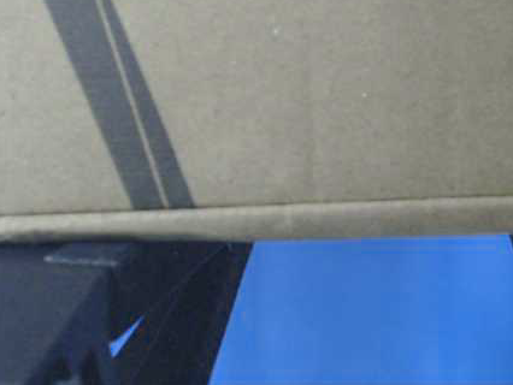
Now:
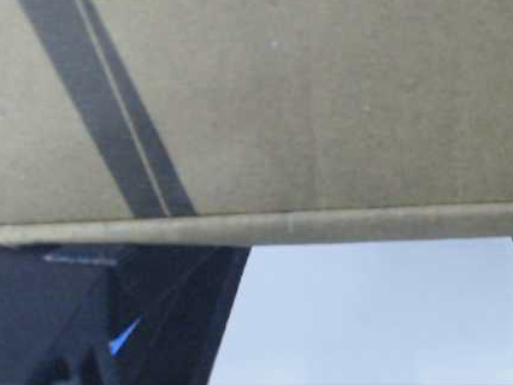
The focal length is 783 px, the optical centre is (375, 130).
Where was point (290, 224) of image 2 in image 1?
moved
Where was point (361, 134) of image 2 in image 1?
moved
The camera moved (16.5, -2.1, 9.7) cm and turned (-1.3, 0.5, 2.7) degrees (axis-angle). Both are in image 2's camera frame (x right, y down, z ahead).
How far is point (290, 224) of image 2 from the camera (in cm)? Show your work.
Match in image 1: it moved, so can't triangulate
Depth by eye ≈ 10.2 cm
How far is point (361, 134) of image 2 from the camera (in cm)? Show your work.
Match in image 1: it moved, so can't triangulate
Depth by eye ≈ 9.6 cm
